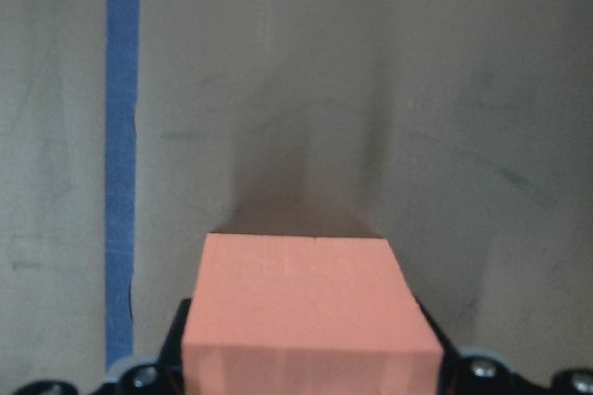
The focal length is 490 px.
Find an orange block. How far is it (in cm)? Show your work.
Position in the image: (297, 316)
Endpoints: (189, 314), (421, 314)
Span in the image = 421 - 189 = 232 px
True span ≈ 5.6 cm
Depth = focal length · true span / span in the image = 490 · 5.6 / 232 = 11.8 cm
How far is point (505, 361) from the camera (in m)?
0.18
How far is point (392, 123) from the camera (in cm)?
15.6
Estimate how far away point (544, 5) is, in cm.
14.7
